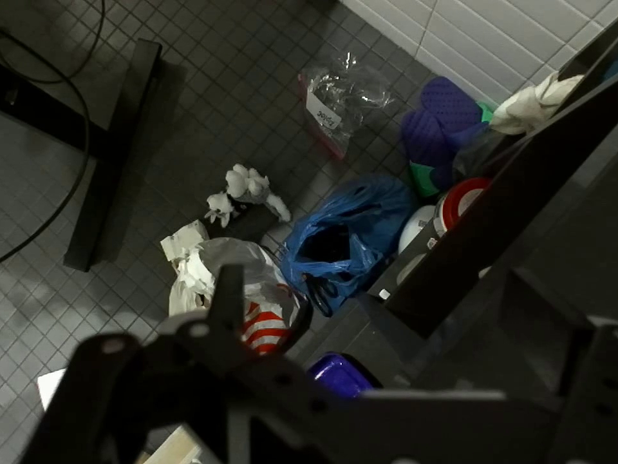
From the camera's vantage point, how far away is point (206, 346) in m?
0.107

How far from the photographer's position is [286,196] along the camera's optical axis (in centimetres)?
117.2

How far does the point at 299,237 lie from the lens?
2.972 feet

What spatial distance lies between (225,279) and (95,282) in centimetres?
115.6

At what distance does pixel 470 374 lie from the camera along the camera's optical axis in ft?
0.676

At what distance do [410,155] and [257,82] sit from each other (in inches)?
16.78

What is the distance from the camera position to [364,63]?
3.893 ft

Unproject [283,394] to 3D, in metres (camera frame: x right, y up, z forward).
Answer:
(-0.005, -0.030, 0.086)

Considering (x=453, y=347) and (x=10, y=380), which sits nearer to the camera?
(x=453, y=347)

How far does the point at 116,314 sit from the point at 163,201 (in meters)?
0.307

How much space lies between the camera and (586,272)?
0.201 m

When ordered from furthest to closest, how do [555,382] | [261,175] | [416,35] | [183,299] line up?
[261,175]
[416,35]
[183,299]
[555,382]

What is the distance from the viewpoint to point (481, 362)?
20.6cm

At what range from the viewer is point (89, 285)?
46.07 inches

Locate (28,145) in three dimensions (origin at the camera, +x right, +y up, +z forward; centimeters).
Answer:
(-74.1, 22.9, 121.4)

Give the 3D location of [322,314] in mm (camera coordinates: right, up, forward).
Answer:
(32, -196, 1127)

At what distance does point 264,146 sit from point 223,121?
0.126 m

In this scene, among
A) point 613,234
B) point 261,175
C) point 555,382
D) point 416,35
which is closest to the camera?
point 555,382

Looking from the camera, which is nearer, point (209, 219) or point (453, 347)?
point (453, 347)

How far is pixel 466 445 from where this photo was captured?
8.5 centimetres

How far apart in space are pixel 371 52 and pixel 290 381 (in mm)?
1205

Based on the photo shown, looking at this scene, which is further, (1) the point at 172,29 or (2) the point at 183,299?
(1) the point at 172,29

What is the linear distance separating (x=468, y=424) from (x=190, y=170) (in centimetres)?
116.2
